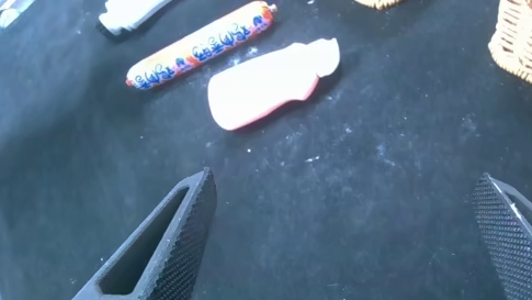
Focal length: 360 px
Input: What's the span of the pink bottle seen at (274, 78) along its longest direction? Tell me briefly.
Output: Approximately 11.9 cm.
